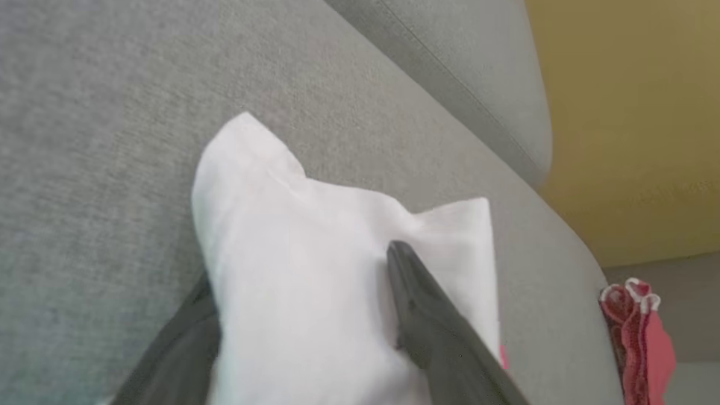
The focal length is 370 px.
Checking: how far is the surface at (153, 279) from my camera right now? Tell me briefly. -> It's about 0.083 metres away.
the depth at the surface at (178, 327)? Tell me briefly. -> Somewhere near 0.071 metres.
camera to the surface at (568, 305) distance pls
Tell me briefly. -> It's about 0.343 metres away.
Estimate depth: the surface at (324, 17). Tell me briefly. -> Looks like 0.192 metres.
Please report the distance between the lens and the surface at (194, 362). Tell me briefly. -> The surface at (194, 362) sits about 0.067 metres away.
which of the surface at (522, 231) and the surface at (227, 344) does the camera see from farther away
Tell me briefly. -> The surface at (522, 231), I'd say.
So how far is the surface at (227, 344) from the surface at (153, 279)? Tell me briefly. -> Estimated: 0.026 metres.
